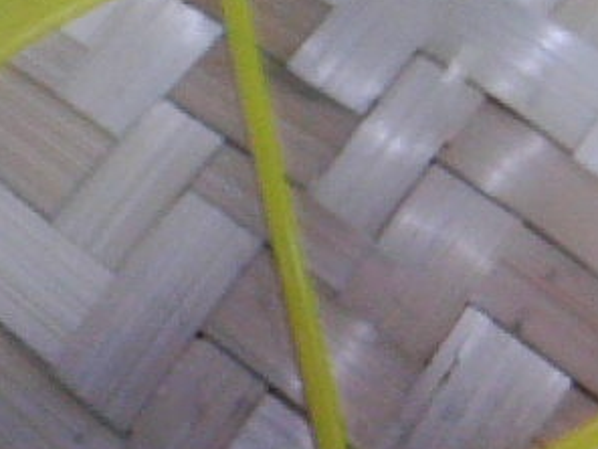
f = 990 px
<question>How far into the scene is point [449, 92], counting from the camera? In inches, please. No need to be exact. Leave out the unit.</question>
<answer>6</answer>
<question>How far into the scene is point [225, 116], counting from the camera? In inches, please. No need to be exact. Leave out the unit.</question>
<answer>6</answer>
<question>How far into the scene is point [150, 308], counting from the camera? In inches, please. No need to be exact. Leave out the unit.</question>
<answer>6</answer>
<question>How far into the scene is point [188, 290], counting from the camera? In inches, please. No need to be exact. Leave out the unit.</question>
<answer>6</answer>
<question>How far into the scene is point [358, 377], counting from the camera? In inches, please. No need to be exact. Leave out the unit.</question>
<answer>6</answer>
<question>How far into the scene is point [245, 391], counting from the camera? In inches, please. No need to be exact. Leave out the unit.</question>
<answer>5</answer>
